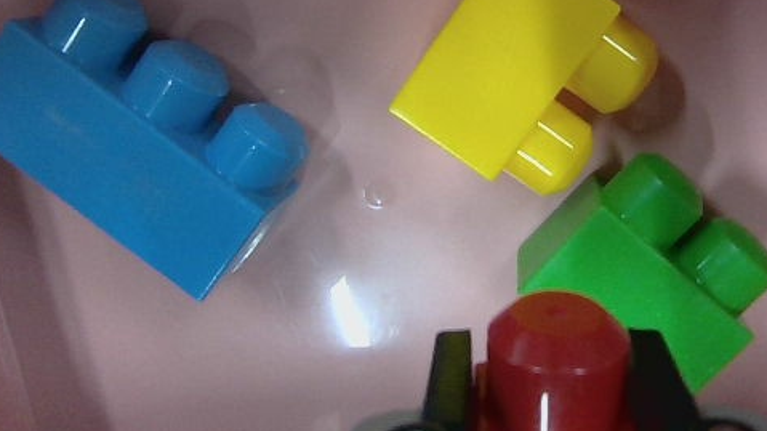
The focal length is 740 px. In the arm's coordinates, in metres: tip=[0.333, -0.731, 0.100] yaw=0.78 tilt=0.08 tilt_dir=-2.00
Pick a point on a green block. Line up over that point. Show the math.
Green block: at (687, 292)
Where the gripper would land: (548, 375)
Offset right in the image ≈ 0.040 m
Offset up in the image ≈ -0.006 m (measured parallel to the ground, though from here the point appears above the landing spot)
Image right, in the arm's axes = (cos(yaw), sin(yaw)) = (cos(0.78), sin(0.78)) = (0.711, 0.703)
Image up, in the arm's axes = (-sin(yaw), cos(yaw)) = (-0.703, 0.711)
Move = offset right * image right + offset up * image up = 0.040 * (0.711, 0.703) + (-0.006) * (-0.703, 0.711) = (0.033, 0.024) m
Goal = tip + move = (0.333, -0.731) + (0.033, 0.024) = (0.366, -0.707) m
Length of the move = sqrt(0.033^2 + 0.024^2) = 0.041 m
Already lined up (within 0.02 m)? 0.041 >= 0.02, so no
